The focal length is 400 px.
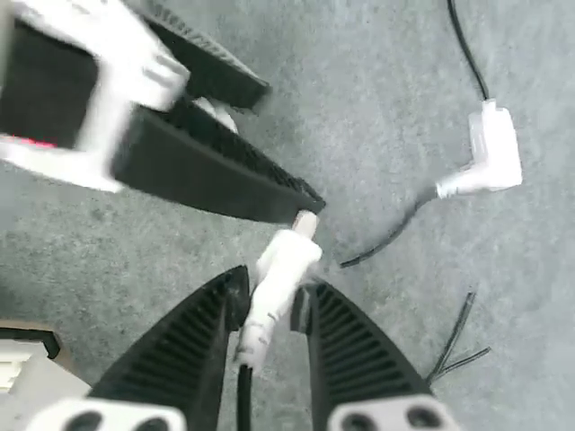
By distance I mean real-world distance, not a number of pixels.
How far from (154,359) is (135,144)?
0.153ft

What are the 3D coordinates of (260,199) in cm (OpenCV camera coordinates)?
(-1.1, -0.5, 11.9)

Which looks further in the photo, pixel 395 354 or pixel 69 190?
pixel 69 190

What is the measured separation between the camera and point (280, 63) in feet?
0.84

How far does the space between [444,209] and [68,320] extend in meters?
0.27

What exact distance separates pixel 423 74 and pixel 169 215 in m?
0.20

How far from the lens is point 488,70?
0.30m

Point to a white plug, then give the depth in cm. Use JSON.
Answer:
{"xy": [288, 255], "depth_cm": 11.3}

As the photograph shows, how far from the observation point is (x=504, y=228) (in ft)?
1.10

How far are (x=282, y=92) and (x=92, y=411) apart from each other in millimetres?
221

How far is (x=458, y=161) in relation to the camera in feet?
1.02

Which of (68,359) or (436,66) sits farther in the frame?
(436,66)

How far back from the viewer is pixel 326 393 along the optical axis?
0.08 meters

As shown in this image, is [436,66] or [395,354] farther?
[436,66]

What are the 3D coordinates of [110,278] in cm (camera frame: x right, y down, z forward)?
(-11.4, 3.9, 25.0)

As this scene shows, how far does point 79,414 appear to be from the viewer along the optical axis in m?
0.07

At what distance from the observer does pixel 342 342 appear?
9.5 cm

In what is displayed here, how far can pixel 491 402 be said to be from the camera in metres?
0.37
